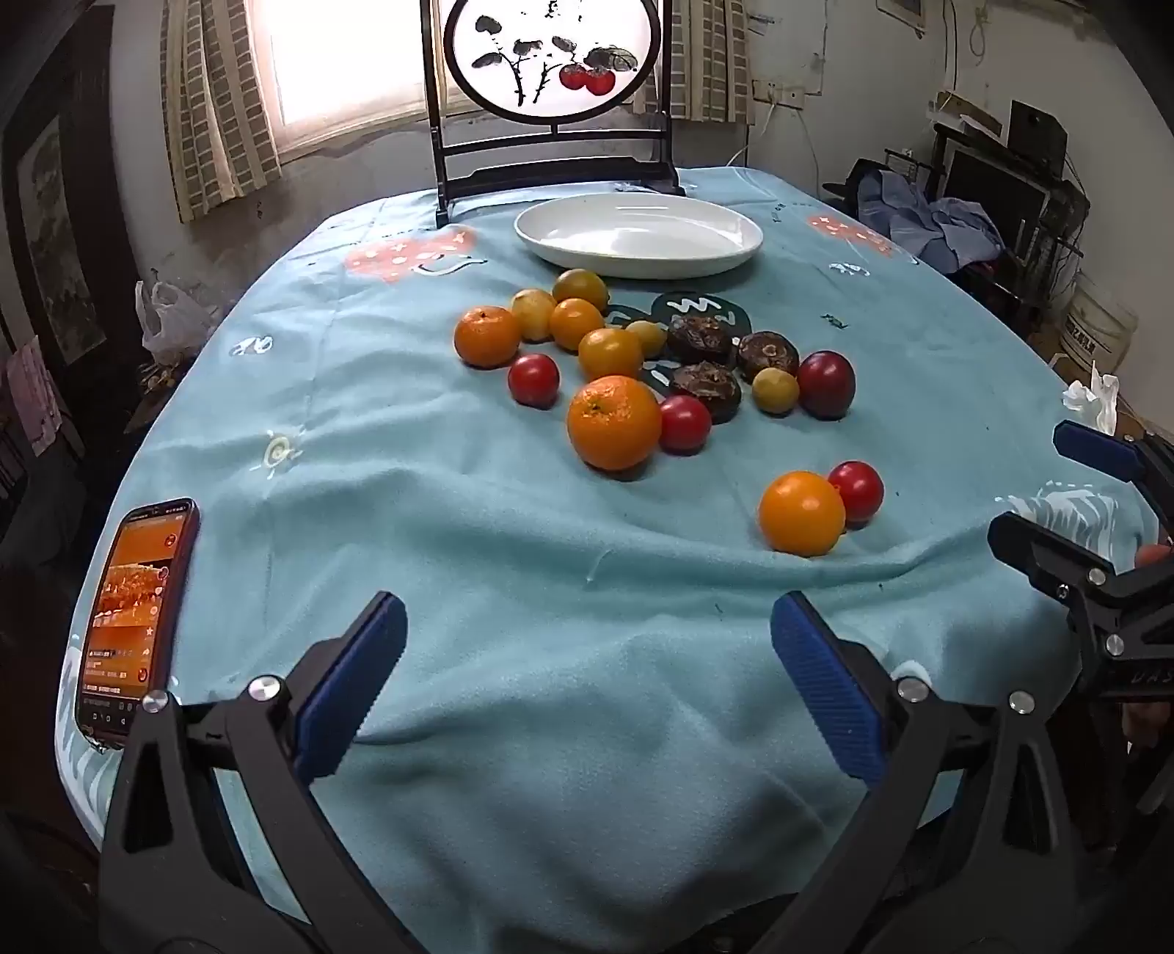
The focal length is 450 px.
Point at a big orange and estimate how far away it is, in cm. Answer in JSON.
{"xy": [613, 415], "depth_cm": 20.1}
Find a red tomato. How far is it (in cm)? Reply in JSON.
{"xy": [862, 488], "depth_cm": 18.3}
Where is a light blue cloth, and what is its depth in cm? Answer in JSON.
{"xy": [588, 756], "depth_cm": 12.1}
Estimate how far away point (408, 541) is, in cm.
19.3
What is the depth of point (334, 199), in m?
0.966
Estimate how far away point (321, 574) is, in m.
0.181
